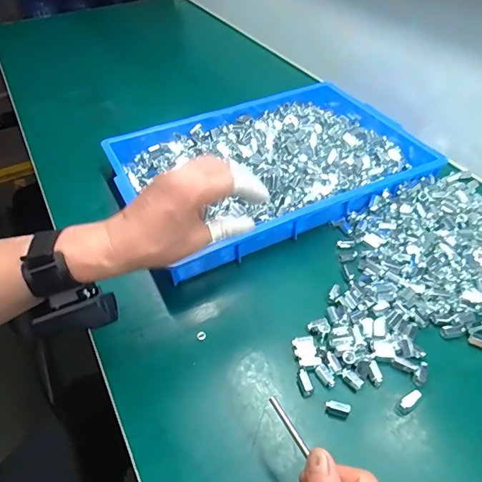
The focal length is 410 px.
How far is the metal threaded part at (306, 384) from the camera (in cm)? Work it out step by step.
Opposite edges: (300, 369), (309, 396)
True size ≈ 2.8 cm
Size in pixels = √((309 − 300)² + (396 − 369)²) = 28 px
Distance = focal length × true size / size in pixels = 410 × 2.8 / 28 = 41.0 cm
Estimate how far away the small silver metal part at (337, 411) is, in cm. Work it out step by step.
Opposite edges: (325, 406), (350, 412)
True size ≈ 2.4 cm
Size in pixels = √((350 − 325)² + (412 − 406)²) = 26 px
Distance = focal length × true size / size in pixels = 410 × 2.4 / 26 = 37.8 cm
